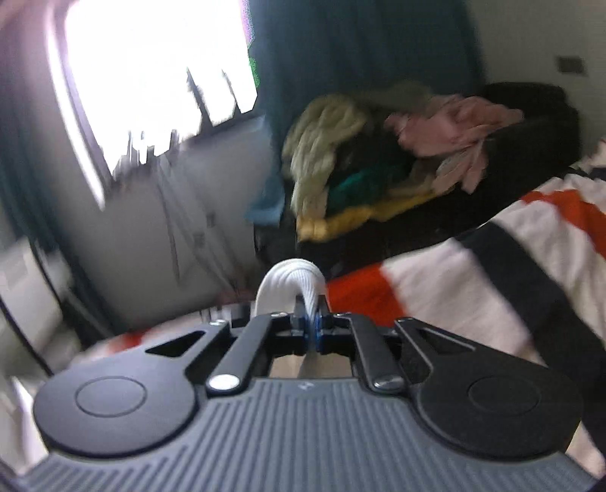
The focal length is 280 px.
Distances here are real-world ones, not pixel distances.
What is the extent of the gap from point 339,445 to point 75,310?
1.783 metres

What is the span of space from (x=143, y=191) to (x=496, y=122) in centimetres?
176.8

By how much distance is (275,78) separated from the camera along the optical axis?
4.062 ft

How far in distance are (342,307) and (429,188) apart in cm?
70.9

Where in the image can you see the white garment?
(291,281)

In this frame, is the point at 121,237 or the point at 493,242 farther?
the point at 121,237

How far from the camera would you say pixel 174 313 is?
5.362ft

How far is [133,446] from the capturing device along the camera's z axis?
31 mm

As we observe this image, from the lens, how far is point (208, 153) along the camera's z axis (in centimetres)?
135.2

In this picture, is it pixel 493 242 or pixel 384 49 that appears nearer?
pixel 493 242

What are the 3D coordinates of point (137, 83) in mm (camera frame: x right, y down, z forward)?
(-1024, -891, 1283)

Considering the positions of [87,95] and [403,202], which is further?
[87,95]

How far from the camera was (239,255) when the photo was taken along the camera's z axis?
153.2cm

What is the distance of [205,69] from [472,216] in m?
1.517

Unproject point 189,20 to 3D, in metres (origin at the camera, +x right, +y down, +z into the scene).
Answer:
(-0.704, -1.251, 1.203)

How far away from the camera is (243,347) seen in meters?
0.071

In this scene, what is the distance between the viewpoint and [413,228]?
92.8 cm

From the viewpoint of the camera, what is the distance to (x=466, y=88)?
1374 millimetres
